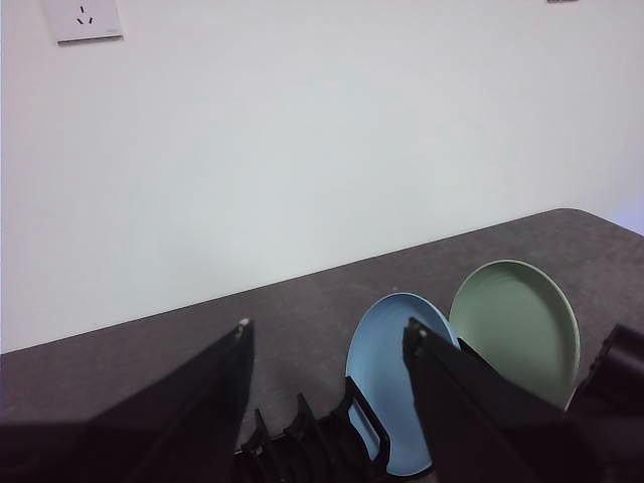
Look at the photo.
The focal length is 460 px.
Along the viewing direction, how far away is pixel [237, 118]?
Maybe 0.78m.

Depth of the rack located at [323, 443] from the viewer?
Roughly 0.50m from the viewpoint.

From the camera, how far is pixel [547, 219]?
1.12m or so.

Depth estimate for pixel [278, 200], please.
Pixel [278, 200] sits about 0.87m away.

Distance of the sage green plate located at [518, 327] from the lens?
Estimated at 0.60m.

Distance of pixel [508, 219] from the lens?
The depth is 1.12m.

